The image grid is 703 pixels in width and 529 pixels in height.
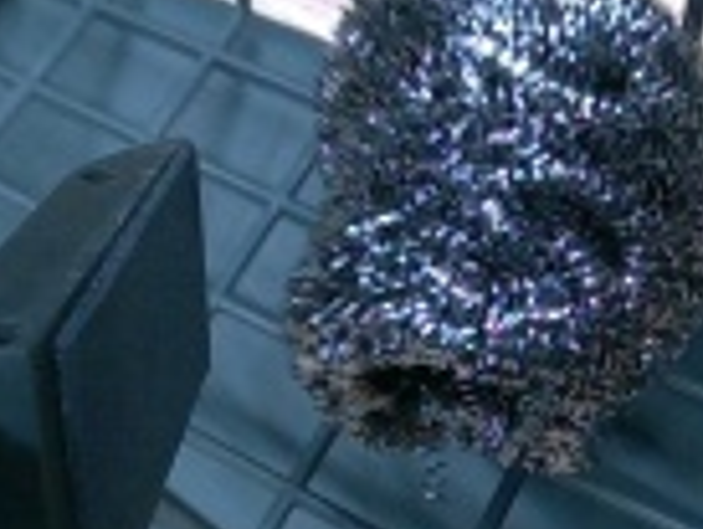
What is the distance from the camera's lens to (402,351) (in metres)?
0.119

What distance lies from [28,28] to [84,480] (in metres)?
0.162

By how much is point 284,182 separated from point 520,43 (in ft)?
0.278

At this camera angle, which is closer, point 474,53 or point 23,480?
point 23,480

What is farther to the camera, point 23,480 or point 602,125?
point 602,125

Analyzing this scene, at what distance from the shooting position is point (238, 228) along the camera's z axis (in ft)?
0.652

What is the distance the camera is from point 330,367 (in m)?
0.125

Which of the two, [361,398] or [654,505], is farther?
[654,505]

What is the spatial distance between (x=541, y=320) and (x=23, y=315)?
0.193 ft

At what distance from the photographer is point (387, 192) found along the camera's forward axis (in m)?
0.123

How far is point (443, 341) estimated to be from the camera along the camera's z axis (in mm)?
117

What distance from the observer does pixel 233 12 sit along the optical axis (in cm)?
21.1

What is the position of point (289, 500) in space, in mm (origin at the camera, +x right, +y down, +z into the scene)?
(-9, 37, 181)

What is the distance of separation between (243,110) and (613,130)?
0.099m

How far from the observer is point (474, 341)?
0.116 m

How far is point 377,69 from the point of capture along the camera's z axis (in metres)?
0.128

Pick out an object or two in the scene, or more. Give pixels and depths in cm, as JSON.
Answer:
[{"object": "steel-wool scourer", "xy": [520, 233], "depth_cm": 11.7}]

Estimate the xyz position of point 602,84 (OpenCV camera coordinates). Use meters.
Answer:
(0.027, -0.019, 0.118)
